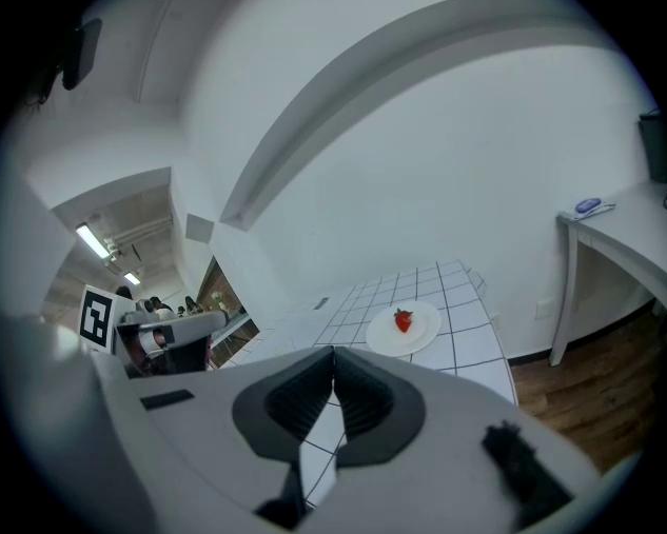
* **camera-to-point at x=297, y=162 distance (m):** 0.65
* **est. distance the point at x=426, y=309 to the point at x=370, y=217 (m):** 0.42
* **foreground pick, the point at x=426, y=309 vs the point at x=357, y=302:** point at x=426, y=309
* **the point at x=216, y=179 depth value (m):** 0.79
